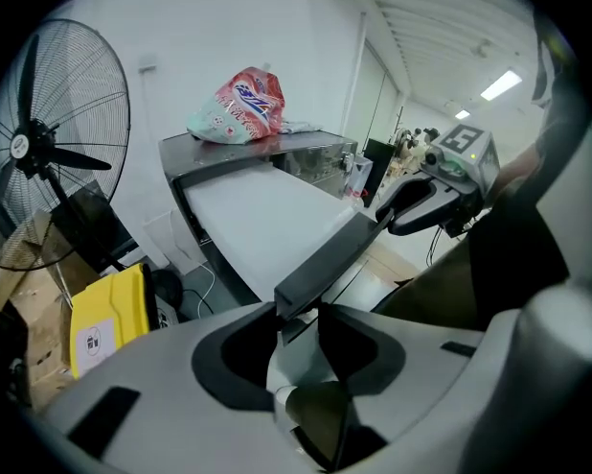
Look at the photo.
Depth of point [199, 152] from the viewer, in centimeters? 23.0 centimeters
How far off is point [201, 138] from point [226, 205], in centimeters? 22.2 centimeters
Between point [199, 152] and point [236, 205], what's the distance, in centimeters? 17.6 centimeters
